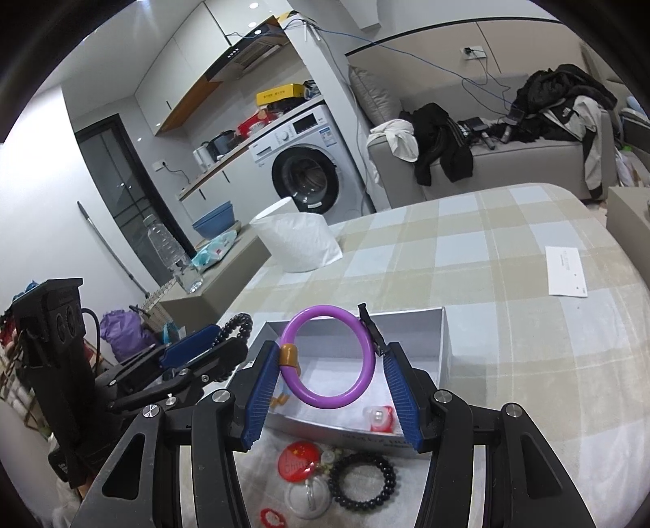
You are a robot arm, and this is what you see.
How far away from the viewer does the toilet paper roll seen at [301, 241] sit (inches)? Leave out the unit. -> 17.3
For my lab report, what is the width of the toilet paper roll seen at [301, 241] (inches)? Leave out the unit. -> 4.8
